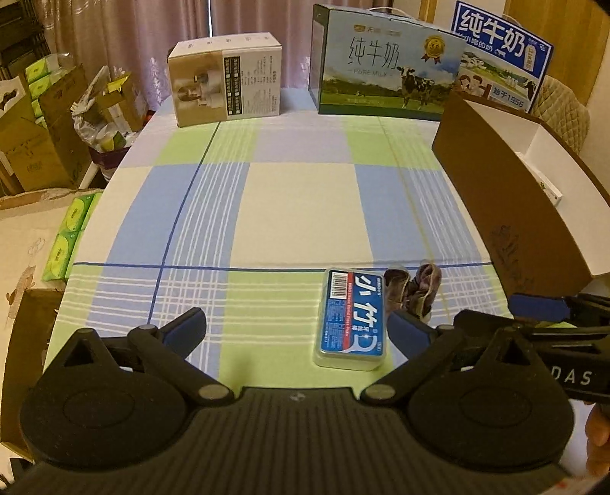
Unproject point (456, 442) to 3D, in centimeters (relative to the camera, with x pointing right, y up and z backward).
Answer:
(3.0, -3.9, -3.9)

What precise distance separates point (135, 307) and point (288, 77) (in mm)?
1361

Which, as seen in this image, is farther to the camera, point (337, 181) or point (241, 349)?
point (337, 181)

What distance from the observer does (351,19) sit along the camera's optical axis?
0.337m

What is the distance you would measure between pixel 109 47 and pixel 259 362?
156.2 cm

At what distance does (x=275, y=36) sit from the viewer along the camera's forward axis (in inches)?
42.60

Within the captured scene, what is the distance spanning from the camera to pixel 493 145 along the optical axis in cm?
27.4

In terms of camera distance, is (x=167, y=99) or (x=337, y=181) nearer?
(x=337, y=181)

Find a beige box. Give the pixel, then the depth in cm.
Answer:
(225, 80), 38.5 cm

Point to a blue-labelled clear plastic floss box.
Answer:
(353, 316)

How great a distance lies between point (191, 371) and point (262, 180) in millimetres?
307

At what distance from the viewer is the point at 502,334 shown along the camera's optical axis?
7.5cm

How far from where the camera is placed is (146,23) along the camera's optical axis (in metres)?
0.889

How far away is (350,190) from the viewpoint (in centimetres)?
35.3

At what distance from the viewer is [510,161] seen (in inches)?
9.75

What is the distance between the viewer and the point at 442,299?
263 millimetres

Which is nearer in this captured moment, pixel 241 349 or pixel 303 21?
pixel 241 349

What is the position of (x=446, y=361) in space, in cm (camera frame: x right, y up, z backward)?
(4.3, -3.4, -7.0)

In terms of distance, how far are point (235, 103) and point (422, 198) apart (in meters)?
0.328

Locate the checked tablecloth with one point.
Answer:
(290, 213)
